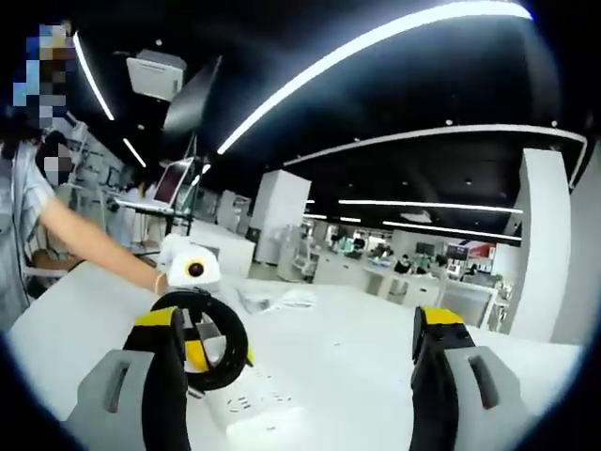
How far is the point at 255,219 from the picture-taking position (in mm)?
5094

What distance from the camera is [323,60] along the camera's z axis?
1.395 metres

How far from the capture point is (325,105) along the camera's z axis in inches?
94.82

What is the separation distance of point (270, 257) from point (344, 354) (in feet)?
15.116

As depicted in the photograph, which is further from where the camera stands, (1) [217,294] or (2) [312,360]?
(1) [217,294]

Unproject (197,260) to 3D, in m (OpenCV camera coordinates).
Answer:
(-0.133, 0.048, 0.234)

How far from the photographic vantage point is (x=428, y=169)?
2939mm

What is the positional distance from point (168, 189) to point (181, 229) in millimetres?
1166

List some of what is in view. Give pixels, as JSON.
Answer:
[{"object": "strip", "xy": [252, 402]}]

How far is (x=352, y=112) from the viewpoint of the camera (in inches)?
93.25

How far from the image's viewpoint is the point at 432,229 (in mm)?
4615

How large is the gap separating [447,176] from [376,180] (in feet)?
5.573

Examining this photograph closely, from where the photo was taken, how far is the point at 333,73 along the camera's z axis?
5.830 feet

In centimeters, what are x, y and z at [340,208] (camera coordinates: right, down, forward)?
(120.0, -46.5, 569.4)

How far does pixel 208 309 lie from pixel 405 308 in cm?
85.2

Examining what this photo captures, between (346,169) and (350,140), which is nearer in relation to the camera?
(350,140)

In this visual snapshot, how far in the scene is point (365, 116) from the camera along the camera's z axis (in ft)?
7.704

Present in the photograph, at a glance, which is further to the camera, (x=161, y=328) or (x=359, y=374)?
(x=359, y=374)
